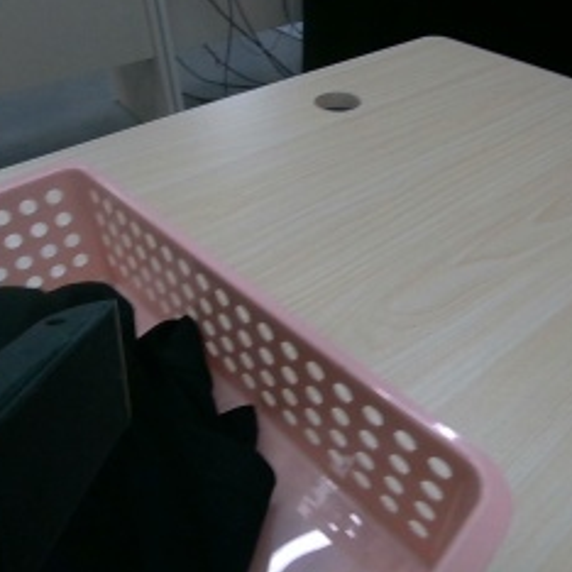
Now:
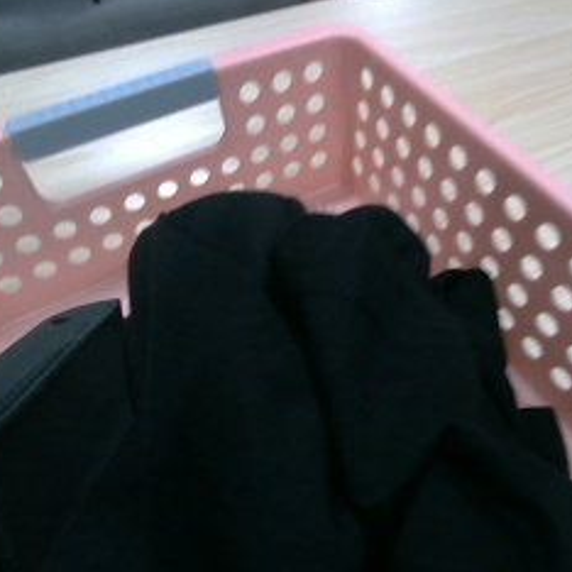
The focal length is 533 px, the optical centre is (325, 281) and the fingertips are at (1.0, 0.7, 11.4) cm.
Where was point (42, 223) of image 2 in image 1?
out of view
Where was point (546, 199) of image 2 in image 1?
[213, 274]
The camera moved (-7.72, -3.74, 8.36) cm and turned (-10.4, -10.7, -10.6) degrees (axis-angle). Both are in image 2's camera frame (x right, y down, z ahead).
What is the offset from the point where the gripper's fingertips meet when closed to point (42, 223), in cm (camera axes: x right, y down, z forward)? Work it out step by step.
Match in image 1: out of view, so can't triangulate
Depth by eye ≈ 21.5 cm
Right of the camera = (x - centre x) · depth / focal length = (42 - 325) · 21.5 / 533 = -11.4 cm
Down from the camera = (y - centre y) · depth / focal length = (223 - 281) · 21.5 / 533 = -2.3 cm
From the fingertips = (right, down, depth) - fingertips = (-11.4, -2.3, 21.5) - (1.0, 0.7, 11.4) = (-12.4, -3.0, 10.1) cm
If I closed now, would that point be between the fingertips? no
